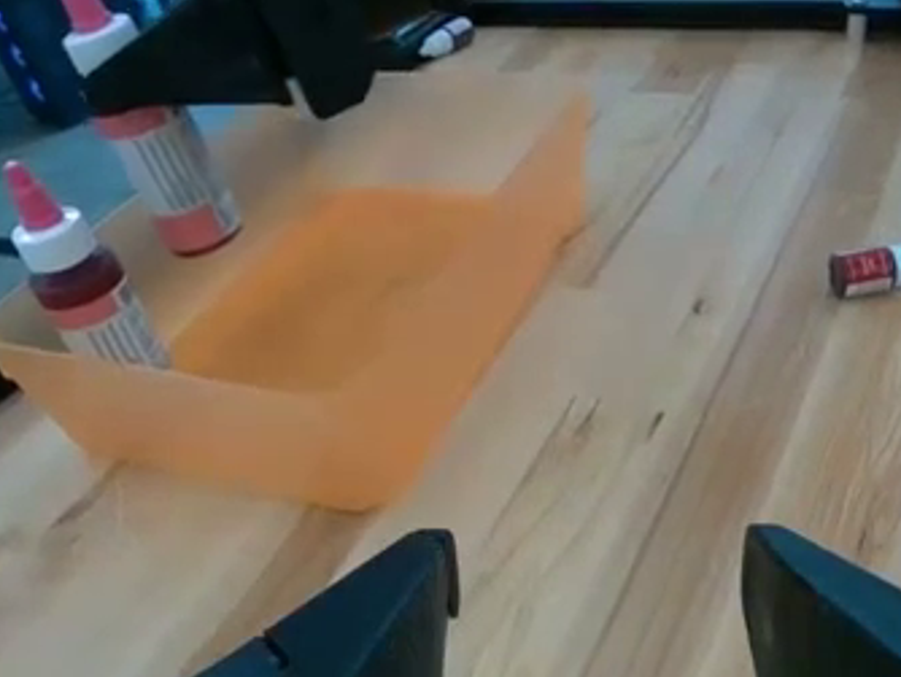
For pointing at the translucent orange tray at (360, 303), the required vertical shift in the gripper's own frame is down.
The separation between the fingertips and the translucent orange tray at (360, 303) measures 13.7 inches.
